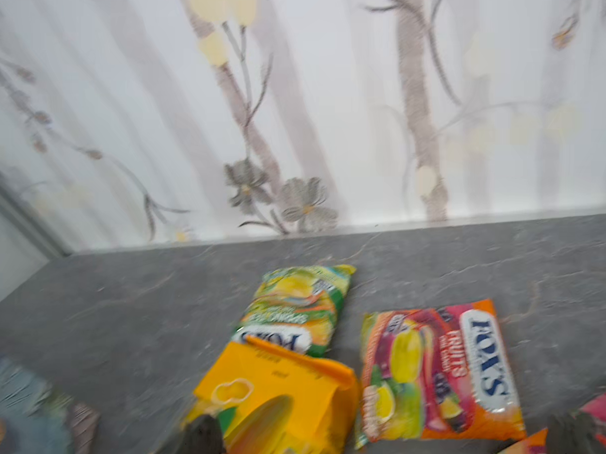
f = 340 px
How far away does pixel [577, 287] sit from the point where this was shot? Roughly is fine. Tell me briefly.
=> About 0.31 metres.
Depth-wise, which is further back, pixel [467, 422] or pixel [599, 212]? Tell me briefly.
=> The farther one is pixel [599, 212].
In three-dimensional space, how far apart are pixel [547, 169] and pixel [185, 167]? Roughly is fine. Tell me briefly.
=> Estimated: 0.57 metres.
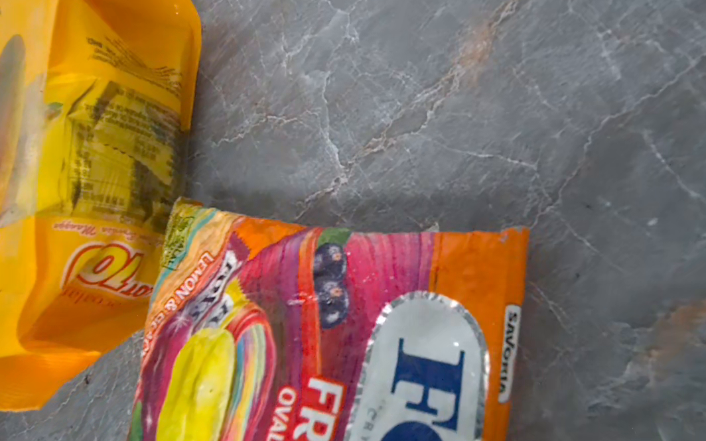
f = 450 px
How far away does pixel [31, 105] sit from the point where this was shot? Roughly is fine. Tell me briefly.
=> About 0.19 metres.
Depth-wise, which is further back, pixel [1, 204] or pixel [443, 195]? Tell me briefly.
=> The farther one is pixel [1, 204].
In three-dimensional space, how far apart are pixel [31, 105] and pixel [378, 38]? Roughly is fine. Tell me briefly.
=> Estimated: 0.13 metres.
